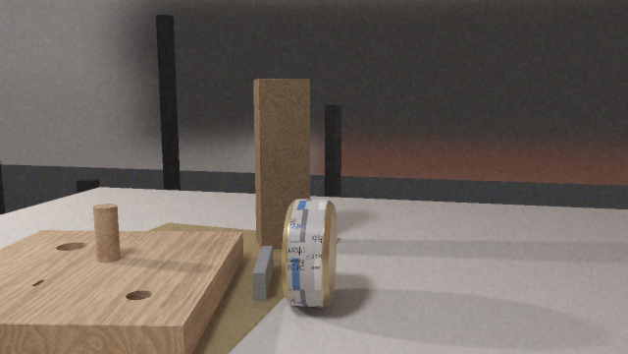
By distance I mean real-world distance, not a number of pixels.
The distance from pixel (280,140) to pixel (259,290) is 7.1 in.
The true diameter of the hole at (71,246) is 1.0 in.
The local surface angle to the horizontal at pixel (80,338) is 90 degrees.
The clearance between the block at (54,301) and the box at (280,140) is 1.1 in.
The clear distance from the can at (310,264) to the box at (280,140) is 4.0 in.
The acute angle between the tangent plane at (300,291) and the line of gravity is 26 degrees.
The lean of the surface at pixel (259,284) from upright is 0 degrees.
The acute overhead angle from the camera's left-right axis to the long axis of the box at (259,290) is 90 degrees.
